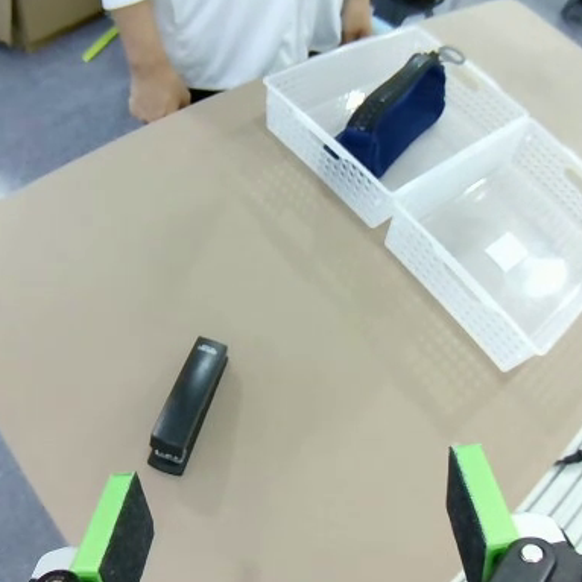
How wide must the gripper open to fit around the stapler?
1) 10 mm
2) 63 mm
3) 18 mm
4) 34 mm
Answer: 4
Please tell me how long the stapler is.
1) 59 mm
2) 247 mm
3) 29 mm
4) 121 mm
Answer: 4
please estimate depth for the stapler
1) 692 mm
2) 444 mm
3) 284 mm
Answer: 2
